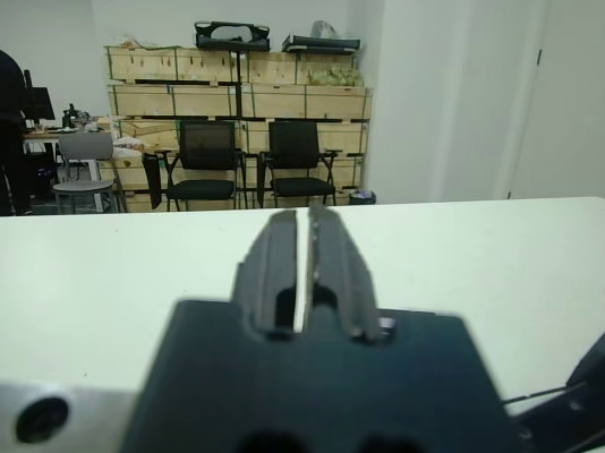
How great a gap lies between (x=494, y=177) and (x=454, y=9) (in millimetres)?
1426

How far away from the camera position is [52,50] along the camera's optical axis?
10.838 ft

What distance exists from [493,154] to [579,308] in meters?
3.114

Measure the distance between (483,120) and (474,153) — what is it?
27.8 centimetres

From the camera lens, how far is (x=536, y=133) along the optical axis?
8.899 feet

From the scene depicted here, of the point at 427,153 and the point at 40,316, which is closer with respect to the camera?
the point at 40,316

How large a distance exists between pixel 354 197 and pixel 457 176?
38.43 inches

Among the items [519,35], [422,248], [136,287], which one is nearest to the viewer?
[136,287]

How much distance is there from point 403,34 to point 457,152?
1.083m

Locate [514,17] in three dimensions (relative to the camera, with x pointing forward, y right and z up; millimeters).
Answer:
(2682, 1663, 1637)

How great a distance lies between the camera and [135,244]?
495mm

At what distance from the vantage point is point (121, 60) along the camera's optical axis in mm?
2921

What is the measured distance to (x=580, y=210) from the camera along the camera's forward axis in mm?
690

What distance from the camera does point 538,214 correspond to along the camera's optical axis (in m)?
0.659

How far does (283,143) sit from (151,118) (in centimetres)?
125.8

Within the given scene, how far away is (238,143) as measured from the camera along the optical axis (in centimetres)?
317.2

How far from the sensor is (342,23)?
332.1 cm

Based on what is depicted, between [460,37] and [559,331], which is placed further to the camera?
[460,37]

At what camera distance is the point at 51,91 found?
3414 millimetres

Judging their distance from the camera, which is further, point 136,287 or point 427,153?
point 427,153

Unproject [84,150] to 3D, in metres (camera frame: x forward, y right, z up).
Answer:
(2.658, -1.723, 0.603)

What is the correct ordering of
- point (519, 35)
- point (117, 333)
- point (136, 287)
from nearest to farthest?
point (117, 333)
point (136, 287)
point (519, 35)

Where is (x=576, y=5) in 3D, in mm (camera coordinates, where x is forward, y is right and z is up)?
(2317, 1883, 1528)
